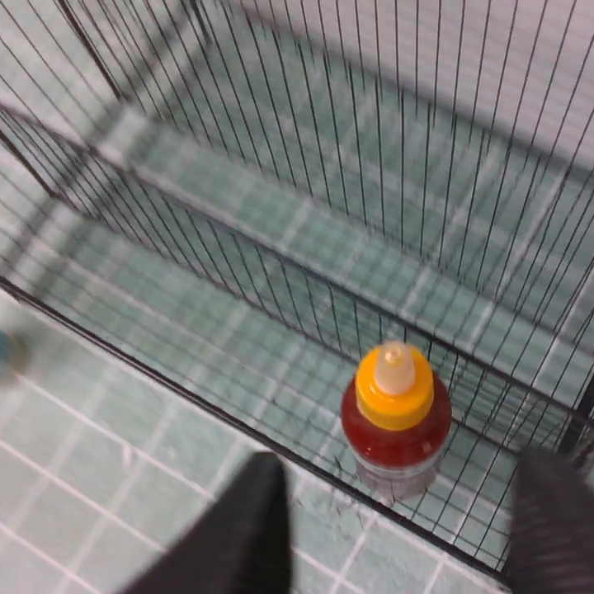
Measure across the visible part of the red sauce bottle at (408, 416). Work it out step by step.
Physical span ≈ 5.0 cm
Edge pixels: (346, 438), (449, 402)
Span in pixels = √((449 − 346)² + (438 − 402)²) = 109 px
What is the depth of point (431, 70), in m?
0.50
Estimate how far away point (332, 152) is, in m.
0.51
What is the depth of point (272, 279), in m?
0.49
